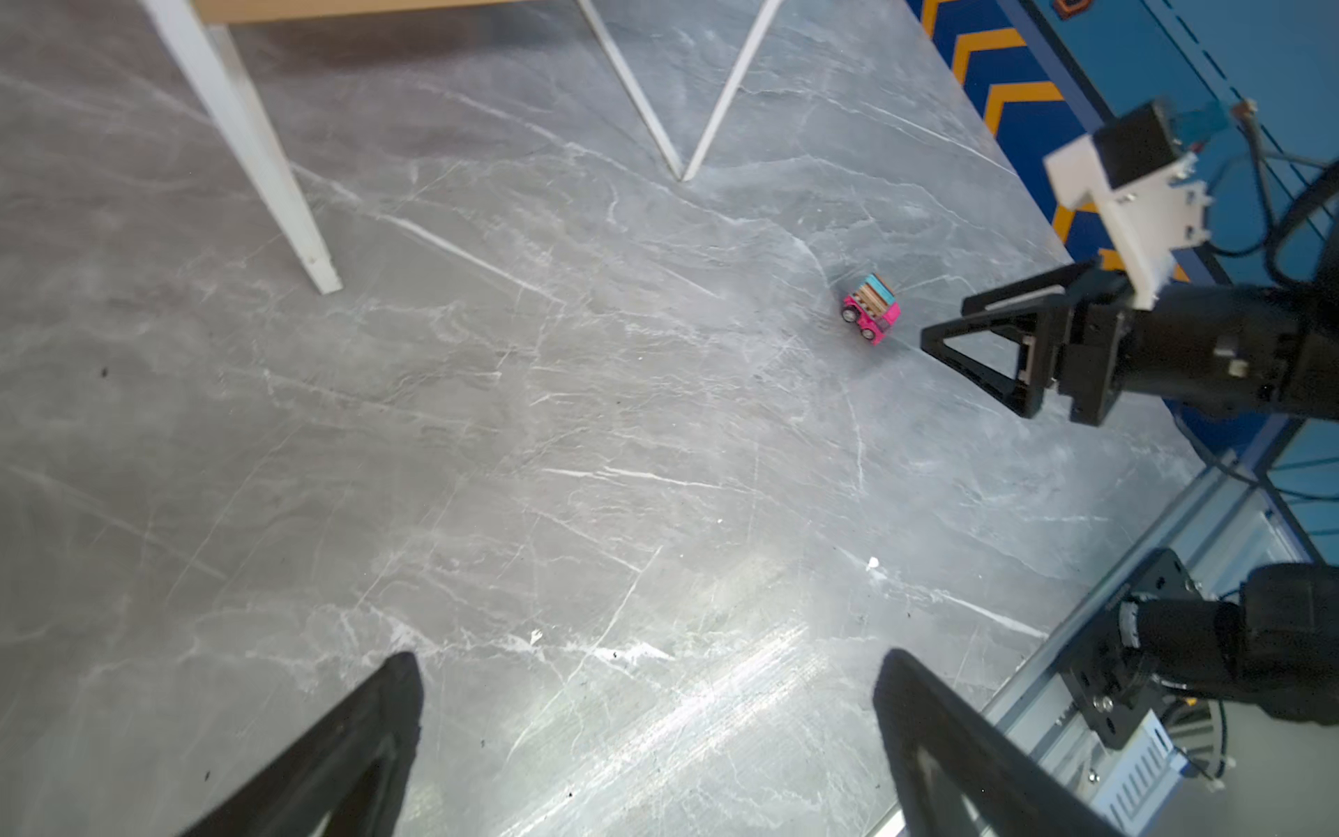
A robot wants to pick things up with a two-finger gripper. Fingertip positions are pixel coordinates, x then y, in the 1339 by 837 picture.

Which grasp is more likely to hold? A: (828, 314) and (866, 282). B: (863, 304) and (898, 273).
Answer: A

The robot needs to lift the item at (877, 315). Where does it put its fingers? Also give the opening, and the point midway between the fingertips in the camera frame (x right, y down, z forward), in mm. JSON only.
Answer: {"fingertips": [[826, 292], [898, 337]], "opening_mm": 78, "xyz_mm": [186, -79, 416]}

